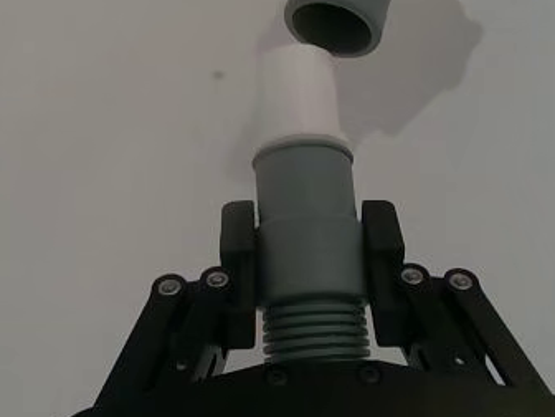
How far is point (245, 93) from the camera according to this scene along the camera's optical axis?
0.285 m

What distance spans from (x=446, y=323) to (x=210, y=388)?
0.052 metres

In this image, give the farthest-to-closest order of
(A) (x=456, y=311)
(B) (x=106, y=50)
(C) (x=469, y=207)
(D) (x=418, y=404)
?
(B) (x=106, y=50)
(C) (x=469, y=207)
(A) (x=456, y=311)
(D) (x=418, y=404)

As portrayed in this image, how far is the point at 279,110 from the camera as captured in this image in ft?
0.538

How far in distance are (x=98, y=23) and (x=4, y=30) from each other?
2.05 inches

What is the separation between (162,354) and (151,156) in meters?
0.158

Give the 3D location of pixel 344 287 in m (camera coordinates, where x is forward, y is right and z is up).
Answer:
(0.148, 0.015, -0.017)

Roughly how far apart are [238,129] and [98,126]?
6.6cm

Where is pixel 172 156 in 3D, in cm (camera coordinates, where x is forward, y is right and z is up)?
(27.7, -4.5, 2.2)

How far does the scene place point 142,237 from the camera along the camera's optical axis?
0.263 metres

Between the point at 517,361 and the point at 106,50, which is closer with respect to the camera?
the point at 517,361

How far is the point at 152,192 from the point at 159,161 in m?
0.015

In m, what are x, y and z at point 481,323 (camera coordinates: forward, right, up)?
(0.136, 0.042, -0.024)

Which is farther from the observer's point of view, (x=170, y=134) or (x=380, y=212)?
(x=170, y=134)

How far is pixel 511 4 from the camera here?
276mm

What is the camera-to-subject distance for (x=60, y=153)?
11.35 inches

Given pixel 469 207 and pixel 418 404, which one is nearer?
pixel 418 404

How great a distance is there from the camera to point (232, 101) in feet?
0.931

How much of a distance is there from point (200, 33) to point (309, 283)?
7.49 inches

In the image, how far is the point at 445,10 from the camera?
0.282m

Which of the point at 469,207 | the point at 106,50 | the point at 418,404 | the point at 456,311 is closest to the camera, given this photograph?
the point at 418,404

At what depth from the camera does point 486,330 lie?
13.5 cm

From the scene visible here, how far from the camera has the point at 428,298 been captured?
0.468 ft
